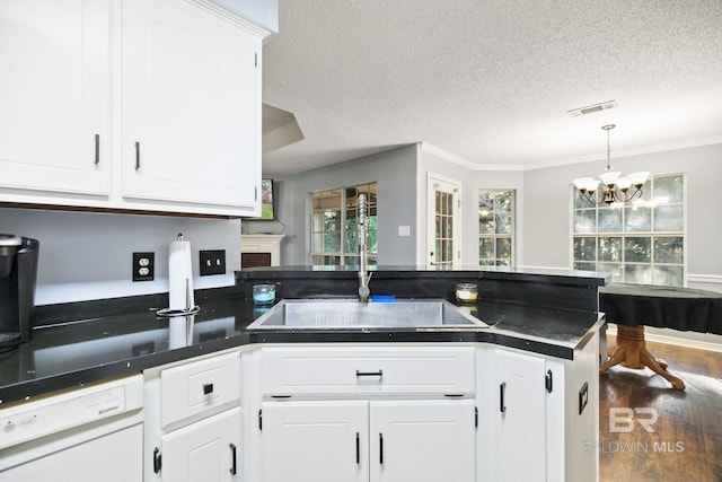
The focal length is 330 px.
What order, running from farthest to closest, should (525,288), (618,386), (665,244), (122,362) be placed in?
(665,244) > (618,386) > (525,288) > (122,362)

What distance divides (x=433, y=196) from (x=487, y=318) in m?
3.20

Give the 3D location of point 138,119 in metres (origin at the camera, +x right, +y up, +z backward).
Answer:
(-0.74, 0.40, -1.10)

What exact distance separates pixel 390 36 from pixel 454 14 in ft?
1.23

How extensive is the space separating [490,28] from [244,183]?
1.61 metres

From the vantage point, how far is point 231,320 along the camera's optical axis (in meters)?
1.26

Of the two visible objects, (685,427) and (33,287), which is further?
(685,427)

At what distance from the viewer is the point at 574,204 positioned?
476 cm

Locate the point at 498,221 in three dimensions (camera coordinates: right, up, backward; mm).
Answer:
(2252, 315, -5473)

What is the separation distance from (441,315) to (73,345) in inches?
53.9

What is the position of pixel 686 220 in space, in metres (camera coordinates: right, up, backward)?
(3.82, 0.24, -3.91)

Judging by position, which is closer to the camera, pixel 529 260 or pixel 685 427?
pixel 685 427

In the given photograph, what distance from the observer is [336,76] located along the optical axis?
2.43 meters

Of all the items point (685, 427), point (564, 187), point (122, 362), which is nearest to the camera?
point (122, 362)

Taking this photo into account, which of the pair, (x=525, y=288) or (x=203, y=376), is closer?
(x=203, y=376)

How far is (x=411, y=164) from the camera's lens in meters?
4.15

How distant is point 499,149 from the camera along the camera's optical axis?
14.3 ft

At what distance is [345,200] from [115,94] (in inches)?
164

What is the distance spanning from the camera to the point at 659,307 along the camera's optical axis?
242 centimetres

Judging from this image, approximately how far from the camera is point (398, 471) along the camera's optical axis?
3.64 ft

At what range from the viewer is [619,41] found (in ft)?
6.40

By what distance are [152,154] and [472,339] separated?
49.3 inches

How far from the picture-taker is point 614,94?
264cm
